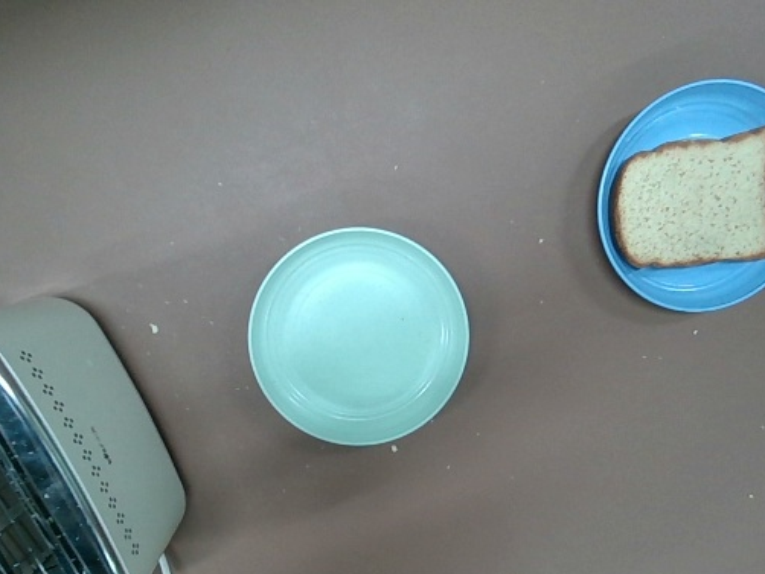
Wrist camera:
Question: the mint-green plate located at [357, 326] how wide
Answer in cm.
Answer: 19.9 centimetres

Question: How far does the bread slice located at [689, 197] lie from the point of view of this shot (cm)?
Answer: 51.9 centimetres

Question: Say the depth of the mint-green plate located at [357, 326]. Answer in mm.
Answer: 548 millimetres

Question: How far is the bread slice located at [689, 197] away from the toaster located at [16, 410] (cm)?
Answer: 56.1 centimetres

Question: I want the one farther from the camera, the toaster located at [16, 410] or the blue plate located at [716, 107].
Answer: the blue plate

